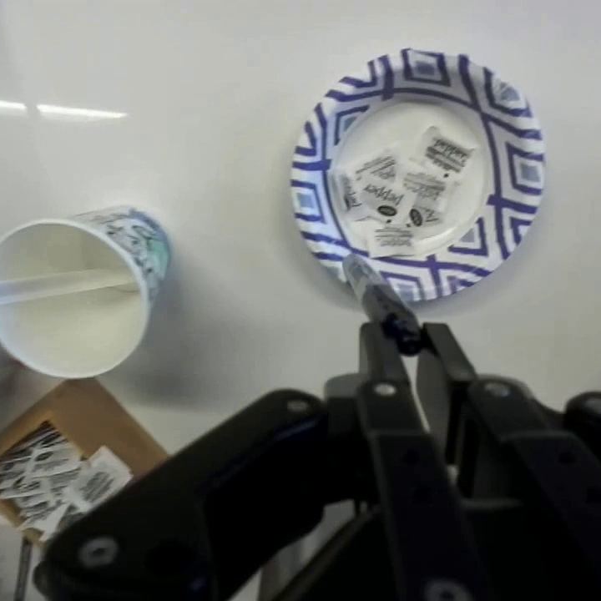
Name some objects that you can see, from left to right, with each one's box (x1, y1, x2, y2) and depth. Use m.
1. white paper packet: [64, 447, 132, 512]; 0.405 m
2. patterned paper plate: [290, 49, 544, 301]; 0.366 m
3. white paper packet: [333, 171, 374, 222]; 0.401 m
4. white paper packet: [345, 149, 401, 181]; 0.388 m
5. white paper packet: [357, 176, 416, 225]; 0.395 m
6. white paper packet: [367, 226, 415, 258]; 0.400 m
7. white paper packet: [412, 126, 475, 179]; 0.384 m

